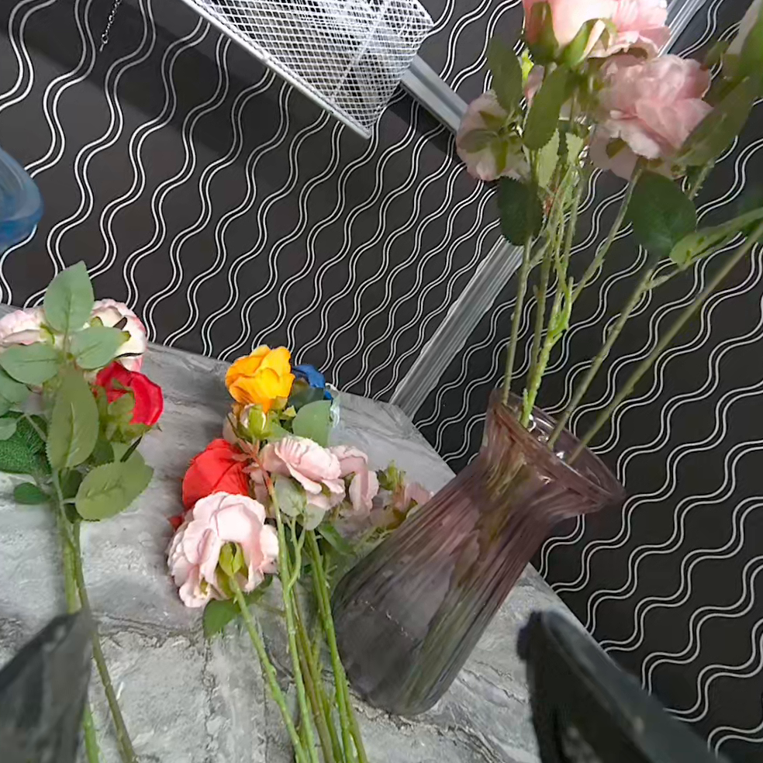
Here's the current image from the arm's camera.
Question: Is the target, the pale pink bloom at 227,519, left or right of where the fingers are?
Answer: left

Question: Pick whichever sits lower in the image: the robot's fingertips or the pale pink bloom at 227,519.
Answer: In the image, the robot's fingertips appear lower than the pale pink bloom at 227,519.

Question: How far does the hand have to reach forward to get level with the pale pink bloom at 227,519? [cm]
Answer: Something like 21.5 centimetres.

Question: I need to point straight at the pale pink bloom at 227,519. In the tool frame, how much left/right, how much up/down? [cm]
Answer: It's 5.4 centimetres to the left and 15.8 centimetres down in the gripper's frame.

